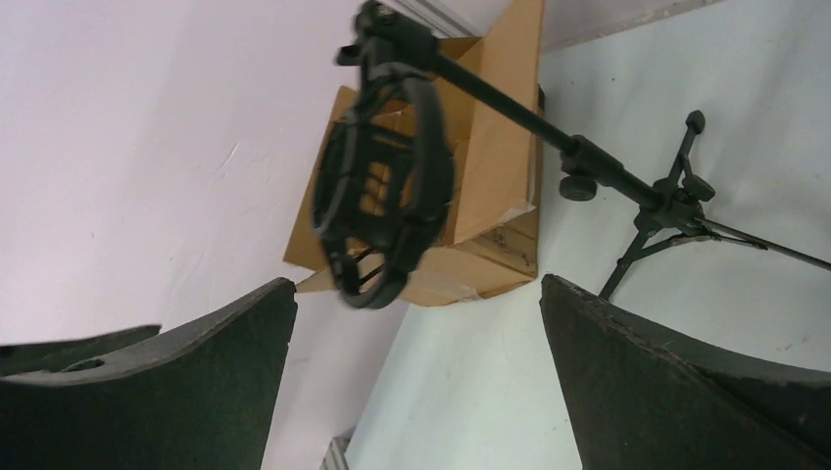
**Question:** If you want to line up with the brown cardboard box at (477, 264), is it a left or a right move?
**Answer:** right

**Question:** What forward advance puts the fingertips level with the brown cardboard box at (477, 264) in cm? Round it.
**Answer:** 17

